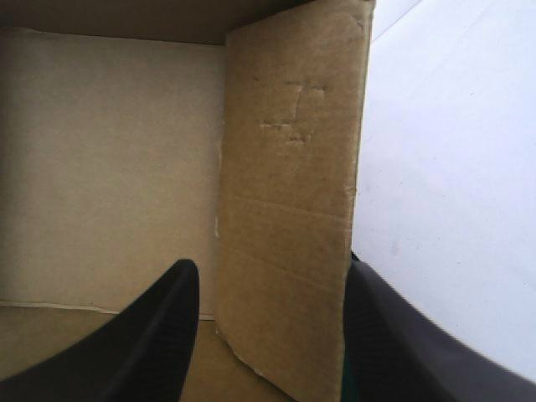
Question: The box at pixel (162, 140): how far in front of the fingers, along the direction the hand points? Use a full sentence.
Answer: The gripper's remaining advance to be level with the box at pixel (162, 140) is 16.2cm.

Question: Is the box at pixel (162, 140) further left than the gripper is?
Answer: yes

